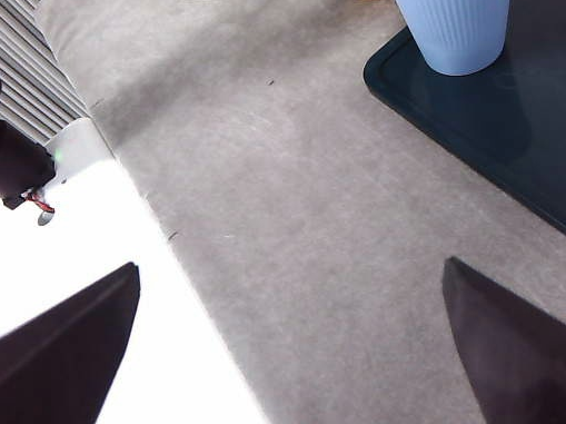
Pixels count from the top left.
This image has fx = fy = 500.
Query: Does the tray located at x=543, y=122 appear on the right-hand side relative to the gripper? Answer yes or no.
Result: Yes
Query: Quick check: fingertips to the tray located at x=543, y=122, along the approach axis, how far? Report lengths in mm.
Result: 193 millimeters
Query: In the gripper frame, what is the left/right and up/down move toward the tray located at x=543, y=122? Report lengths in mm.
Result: Right 155 millimeters, then down 22 millimeters
